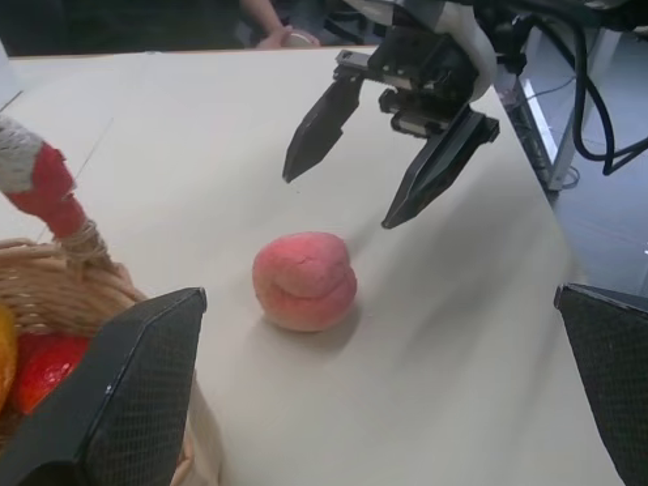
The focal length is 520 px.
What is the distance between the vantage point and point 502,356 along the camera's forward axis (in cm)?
29.5

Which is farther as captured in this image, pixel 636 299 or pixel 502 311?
pixel 502 311

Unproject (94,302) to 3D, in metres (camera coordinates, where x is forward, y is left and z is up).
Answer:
(0.238, 0.107, -0.028)

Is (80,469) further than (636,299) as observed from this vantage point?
No

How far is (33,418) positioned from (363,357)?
249mm

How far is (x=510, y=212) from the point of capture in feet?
1.293

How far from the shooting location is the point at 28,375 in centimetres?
24.1

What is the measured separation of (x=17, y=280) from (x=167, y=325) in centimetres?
20.8

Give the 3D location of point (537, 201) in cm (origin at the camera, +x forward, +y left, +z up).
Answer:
(40.5, -16.8, 3.2)

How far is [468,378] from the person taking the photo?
284 mm

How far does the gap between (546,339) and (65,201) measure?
26.5 cm

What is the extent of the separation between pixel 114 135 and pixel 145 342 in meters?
0.512

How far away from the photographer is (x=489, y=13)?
0.274m

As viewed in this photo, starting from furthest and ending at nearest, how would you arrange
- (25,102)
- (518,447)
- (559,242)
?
(25,102)
(559,242)
(518,447)

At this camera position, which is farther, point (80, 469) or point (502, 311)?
point (502, 311)

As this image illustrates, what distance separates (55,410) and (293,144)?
10.56 inches

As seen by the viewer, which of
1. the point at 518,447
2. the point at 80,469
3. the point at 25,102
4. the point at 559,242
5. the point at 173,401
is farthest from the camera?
the point at 25,102

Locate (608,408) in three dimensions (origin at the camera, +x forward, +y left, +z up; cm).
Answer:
(8.3, -4.7, -2.7)

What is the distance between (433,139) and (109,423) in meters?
0.243

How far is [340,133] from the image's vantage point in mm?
325

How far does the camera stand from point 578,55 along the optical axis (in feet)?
0.972

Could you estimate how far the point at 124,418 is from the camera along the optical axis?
64 mm

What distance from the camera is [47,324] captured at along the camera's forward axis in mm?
263
